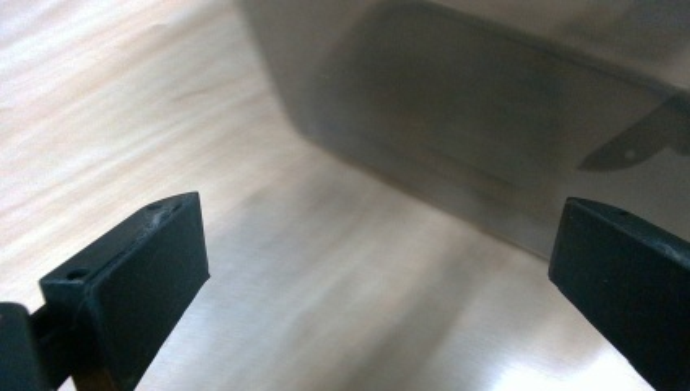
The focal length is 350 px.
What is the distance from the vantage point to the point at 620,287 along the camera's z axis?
70 millimetres

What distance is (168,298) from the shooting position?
7.2 cm

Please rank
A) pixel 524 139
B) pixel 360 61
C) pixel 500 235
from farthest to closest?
1. pixel 360 61
2. pixel 524 139
3. pixel 500 235

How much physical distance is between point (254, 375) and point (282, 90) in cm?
13.4

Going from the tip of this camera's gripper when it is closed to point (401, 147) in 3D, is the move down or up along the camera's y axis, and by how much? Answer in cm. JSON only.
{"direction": "up", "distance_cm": 2.9}

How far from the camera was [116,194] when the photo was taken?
161 mm

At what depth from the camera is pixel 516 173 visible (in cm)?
15.9

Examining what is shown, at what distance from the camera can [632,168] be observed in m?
0.16

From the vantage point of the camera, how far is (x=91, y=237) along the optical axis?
5.98 inches

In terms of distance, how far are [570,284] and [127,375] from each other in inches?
3.67

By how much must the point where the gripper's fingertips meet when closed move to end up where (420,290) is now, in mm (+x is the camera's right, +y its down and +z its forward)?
(20, 31, 26)

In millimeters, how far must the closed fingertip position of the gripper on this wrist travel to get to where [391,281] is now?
40

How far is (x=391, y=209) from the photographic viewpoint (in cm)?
15.3

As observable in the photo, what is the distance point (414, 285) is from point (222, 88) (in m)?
0.14

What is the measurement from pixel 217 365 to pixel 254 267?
38 millimetres

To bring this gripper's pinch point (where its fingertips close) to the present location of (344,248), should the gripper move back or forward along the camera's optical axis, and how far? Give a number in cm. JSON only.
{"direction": "forward", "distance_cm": 3.4}

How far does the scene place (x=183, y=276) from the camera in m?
0.08

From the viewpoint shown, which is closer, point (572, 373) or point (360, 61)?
point (572, 373)

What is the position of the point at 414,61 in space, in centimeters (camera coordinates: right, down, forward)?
(3.9, -7.3, 19.1)

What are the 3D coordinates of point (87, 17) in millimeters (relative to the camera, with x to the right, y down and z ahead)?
(-158, -110, 216)

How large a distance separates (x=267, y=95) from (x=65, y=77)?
0.12 meters

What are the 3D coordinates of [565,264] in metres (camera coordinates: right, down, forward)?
(0.052, 0.016, 0.082)

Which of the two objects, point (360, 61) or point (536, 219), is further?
point (360, 61)

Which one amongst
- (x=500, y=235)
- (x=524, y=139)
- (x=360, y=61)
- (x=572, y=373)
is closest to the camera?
(x=572, y=373)

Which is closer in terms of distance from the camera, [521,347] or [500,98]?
[521,347]

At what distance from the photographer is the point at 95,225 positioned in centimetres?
15.4
